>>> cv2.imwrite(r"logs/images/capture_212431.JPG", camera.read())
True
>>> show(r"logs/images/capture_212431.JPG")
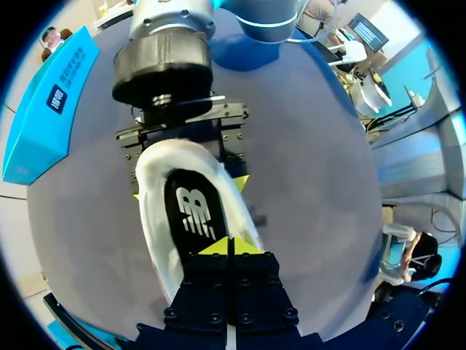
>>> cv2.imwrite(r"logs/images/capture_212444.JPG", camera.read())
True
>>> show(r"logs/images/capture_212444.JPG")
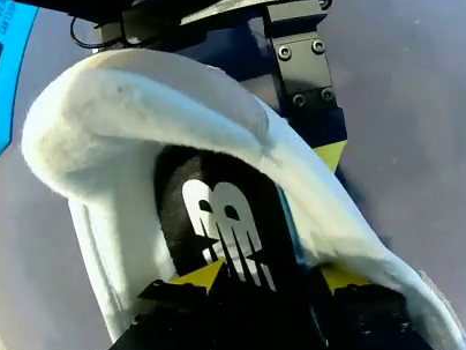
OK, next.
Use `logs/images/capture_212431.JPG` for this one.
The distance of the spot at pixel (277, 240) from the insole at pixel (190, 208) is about 126 millimeters.
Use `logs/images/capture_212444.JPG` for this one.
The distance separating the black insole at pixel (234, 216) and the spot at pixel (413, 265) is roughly 123 millimeters.
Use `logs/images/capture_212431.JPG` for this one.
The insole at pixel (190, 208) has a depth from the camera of 149 millimeters.
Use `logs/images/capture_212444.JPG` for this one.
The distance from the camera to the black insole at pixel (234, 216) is 104 millimeters.
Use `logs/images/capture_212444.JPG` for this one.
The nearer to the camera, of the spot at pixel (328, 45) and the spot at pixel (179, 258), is the spot at pixel (179, 258).
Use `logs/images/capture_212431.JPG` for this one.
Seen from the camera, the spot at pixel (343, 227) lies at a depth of 211 millimeters.
